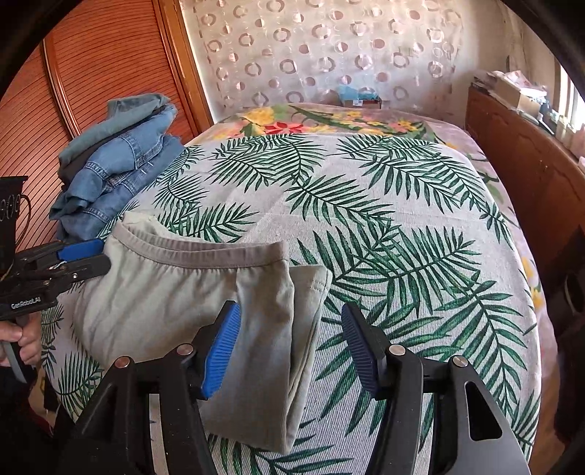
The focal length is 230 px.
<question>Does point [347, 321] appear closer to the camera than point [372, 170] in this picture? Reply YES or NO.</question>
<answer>YES.</answer>
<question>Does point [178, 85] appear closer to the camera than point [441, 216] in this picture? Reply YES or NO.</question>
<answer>NO.</answer>
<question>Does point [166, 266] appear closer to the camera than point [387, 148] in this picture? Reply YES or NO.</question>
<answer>YES.</answer>
